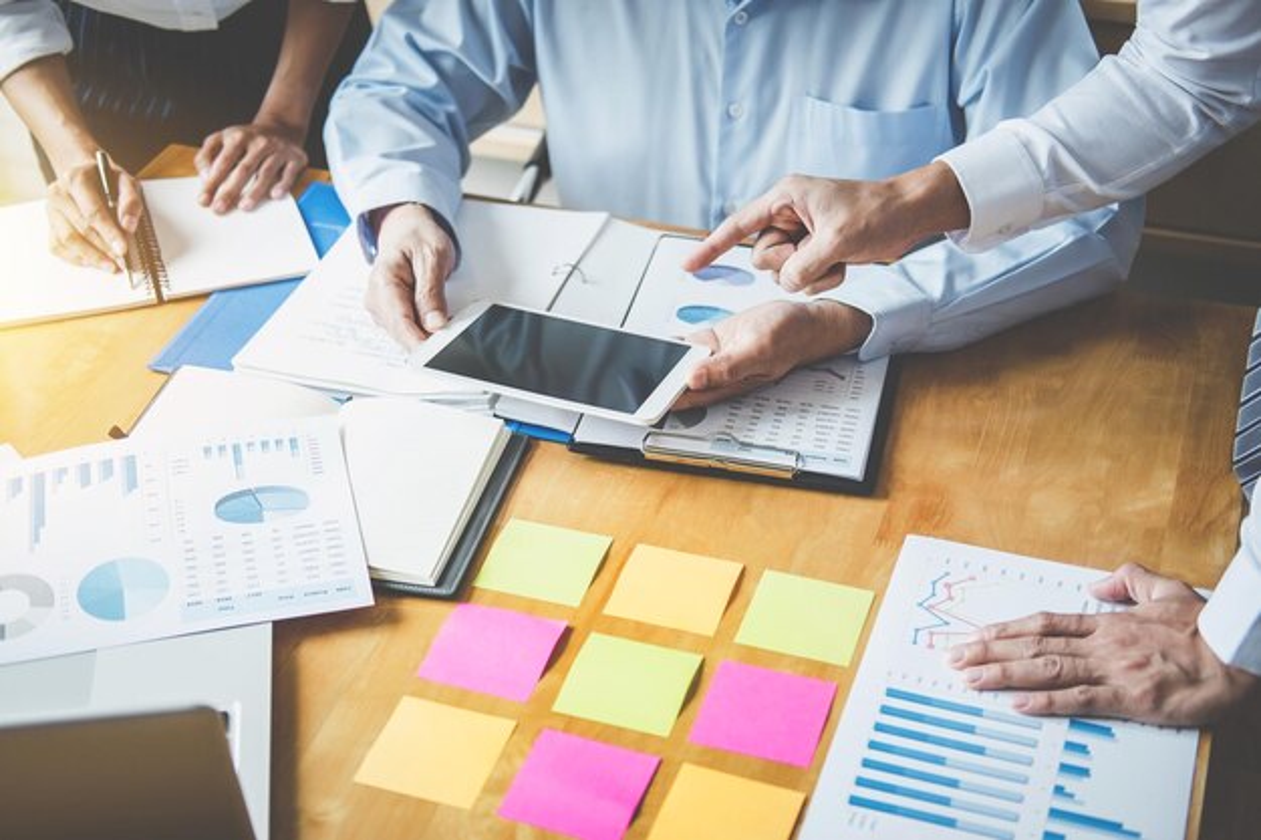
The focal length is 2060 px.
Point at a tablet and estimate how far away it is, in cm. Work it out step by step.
Position in the image: (561, 361)
Endpoints: (426, 341), (685, 381)
Size in pixels = sqrt((685 - 426)**2 + (381 - 341)**2) = 262 px
True size ~ 19.3 cm
Distance = focal length * true size / size in pixels = 2060 * 19.3 / 262 = 151.7 cm
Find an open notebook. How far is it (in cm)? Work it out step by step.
Position in the image: (381, 464)
Endpoints: (172, 379), (490, 512)
Size in pixels = sqrt((490 - 172)**2 + (512 - 379)**2) = 345 px
True size ~ 24.7 cm
Distance = focal length * true size / size in pixels = 2060 * 24.7 / 345 = 147.5 cm
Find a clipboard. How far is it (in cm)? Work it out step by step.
Position in the image: (736, 452)
Endpoints: (571, 448), (881, 452)
Size in pixels = sqrt((881 - 571)**2 + (452 - 448)**2) = 310 px
True size ~ 22.2 cm
Distance = focal length * true size / size in pixels = 2060 * 22.2 / 310 = 147.5 cm
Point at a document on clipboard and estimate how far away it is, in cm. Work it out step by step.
Position in the image: (756, 422)
Endpoints: (627, 321), (873, 466)
Size in pixels = sqrt((873 - 627)**2 + (466 - 321)**2) = 286 px
True size ~ 20.8 cm
Distance = focal length * true size / size in pixels = 2060 * 20.8 / 286 = 149.8 cm
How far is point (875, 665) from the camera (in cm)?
132.8
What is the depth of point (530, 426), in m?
1.514
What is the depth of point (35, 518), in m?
1.423
